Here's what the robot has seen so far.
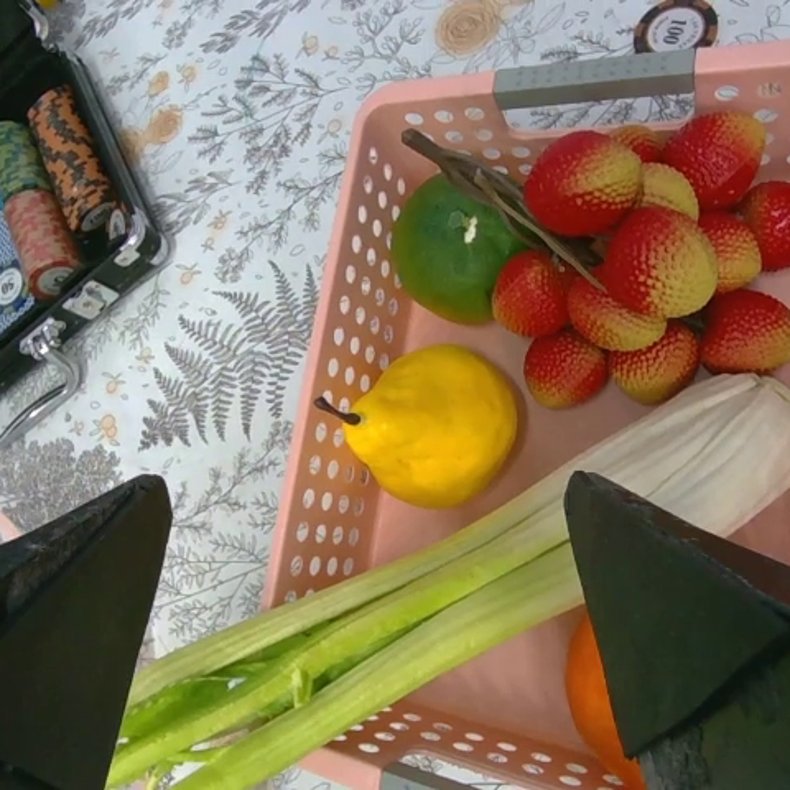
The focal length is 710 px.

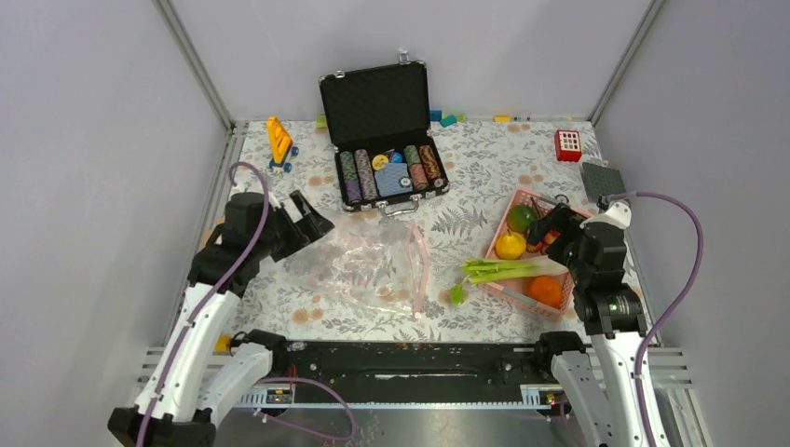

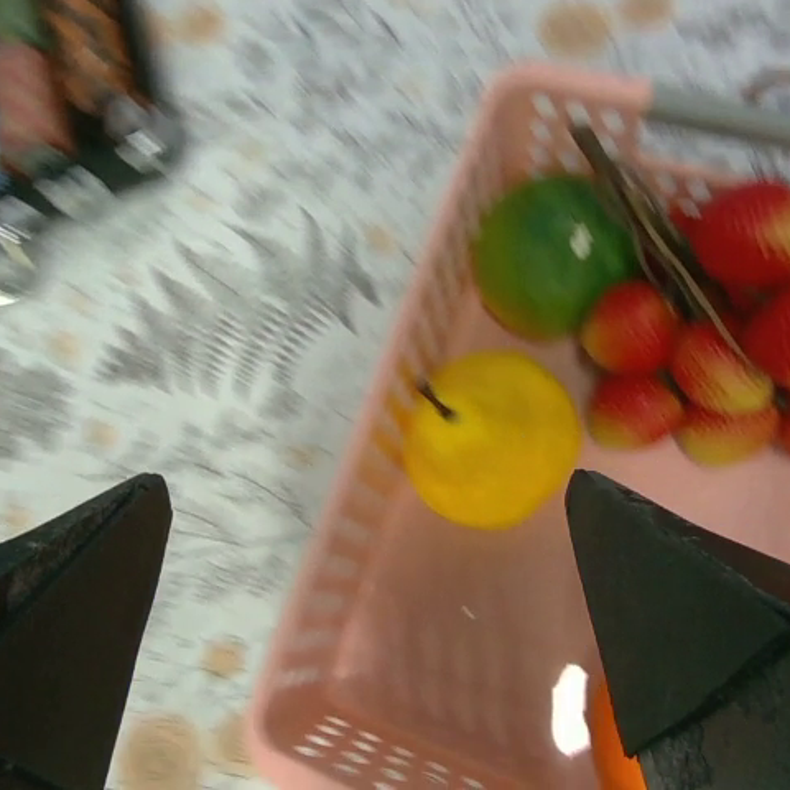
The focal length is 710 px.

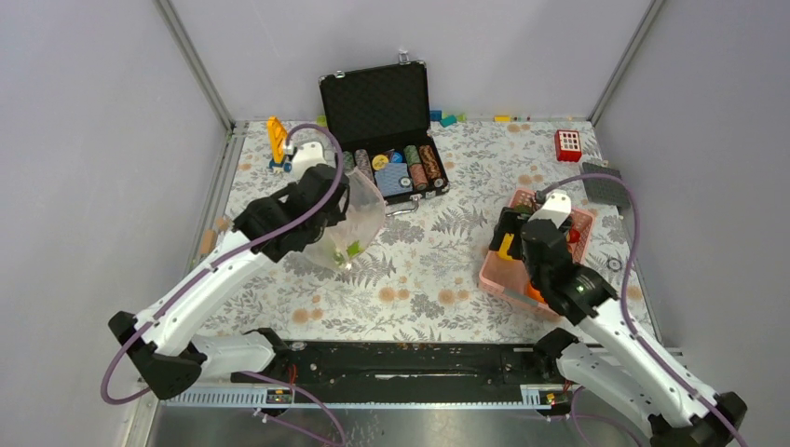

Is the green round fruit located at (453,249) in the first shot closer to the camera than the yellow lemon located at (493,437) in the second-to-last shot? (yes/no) no
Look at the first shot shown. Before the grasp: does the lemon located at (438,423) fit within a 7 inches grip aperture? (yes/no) yes
